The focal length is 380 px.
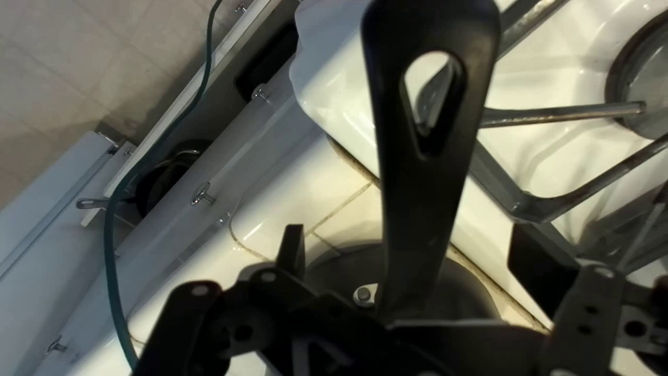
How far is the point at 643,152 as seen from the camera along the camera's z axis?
0.23 m

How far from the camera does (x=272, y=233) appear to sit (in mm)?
275

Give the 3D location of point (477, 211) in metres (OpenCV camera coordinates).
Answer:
(0.101, 0.014, 0.273)

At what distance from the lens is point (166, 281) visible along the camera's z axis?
319mm

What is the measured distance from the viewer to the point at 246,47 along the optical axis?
903mm

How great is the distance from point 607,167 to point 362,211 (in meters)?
0.20

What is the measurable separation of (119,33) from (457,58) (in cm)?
124.3

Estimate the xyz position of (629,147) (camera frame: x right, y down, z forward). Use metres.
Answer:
(0.214, -0.032, 0.281)

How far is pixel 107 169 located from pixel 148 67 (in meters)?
0.32

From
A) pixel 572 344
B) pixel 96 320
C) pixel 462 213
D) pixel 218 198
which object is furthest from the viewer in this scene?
pixel 96 320

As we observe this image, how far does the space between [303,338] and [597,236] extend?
329 millimetres

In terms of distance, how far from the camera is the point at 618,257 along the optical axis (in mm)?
283

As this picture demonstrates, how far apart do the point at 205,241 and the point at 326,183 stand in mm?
123

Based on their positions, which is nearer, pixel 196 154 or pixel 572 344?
pixel 572 344

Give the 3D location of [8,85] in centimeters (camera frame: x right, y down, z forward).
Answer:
(-98.2, -31.6, 114.5)

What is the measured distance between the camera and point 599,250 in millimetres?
312

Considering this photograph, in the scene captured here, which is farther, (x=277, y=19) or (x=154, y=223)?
(x=277, y=19)

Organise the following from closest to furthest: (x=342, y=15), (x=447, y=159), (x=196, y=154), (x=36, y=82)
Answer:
(x=447, y=159), (x=342, y=15), (x=196, y=154), (x=36, y=82)

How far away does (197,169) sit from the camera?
70.9cm

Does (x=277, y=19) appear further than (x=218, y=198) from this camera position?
Yes

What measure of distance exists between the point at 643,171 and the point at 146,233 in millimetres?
702

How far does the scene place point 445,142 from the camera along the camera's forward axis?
107 millimetres

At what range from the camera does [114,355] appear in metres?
0.35
